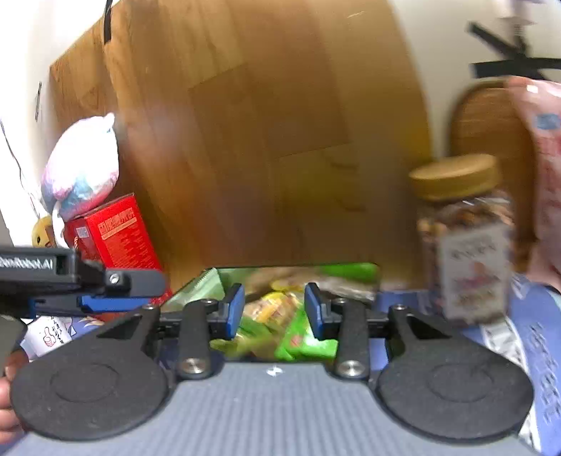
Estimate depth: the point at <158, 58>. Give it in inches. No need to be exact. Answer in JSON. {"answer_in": 11}
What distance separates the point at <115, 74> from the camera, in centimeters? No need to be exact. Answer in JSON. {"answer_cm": 32}
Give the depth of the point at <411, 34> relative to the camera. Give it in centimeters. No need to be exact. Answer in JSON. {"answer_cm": 20}
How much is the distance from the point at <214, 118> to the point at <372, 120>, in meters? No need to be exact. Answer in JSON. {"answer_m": 0.19}
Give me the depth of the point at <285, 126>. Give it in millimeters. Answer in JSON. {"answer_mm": 282}
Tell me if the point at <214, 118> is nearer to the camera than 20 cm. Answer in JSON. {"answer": false}
